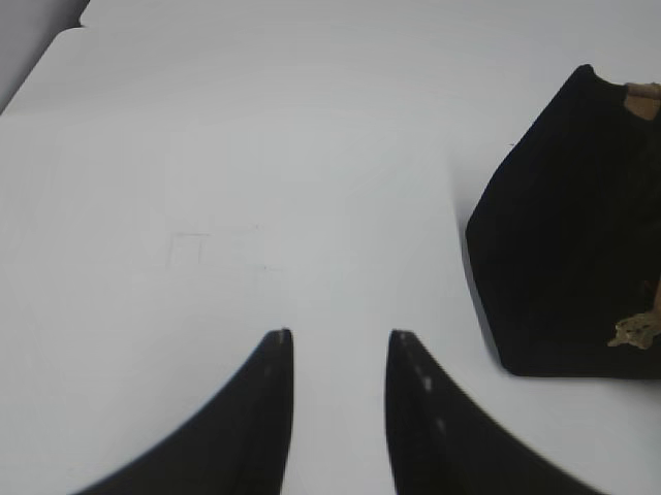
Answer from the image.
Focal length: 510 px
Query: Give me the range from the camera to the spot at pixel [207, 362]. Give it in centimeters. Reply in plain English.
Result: In camera coordinates, the spot at pixel [207, 362] has a depth of 39.9 centimeters.
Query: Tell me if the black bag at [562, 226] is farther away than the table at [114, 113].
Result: no
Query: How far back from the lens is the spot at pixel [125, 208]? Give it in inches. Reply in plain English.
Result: Relative to the camera, the spot at pixel [125, 208] sits at a depth of 19.9 inches.
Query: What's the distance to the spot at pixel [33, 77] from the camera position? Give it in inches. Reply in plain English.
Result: In this image, the depth of the spot at pixel [33, 77] is roughly 25.7 inches.
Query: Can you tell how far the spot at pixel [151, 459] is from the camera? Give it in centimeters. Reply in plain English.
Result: Along the camera's viewing axis, the spot at pixel [151, 459] is 6.9 centimeters out.
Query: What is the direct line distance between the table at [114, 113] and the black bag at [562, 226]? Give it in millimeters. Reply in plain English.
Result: The distance from the table at [114, 113] to the black bag at [562, 226] is 514 millimeters.
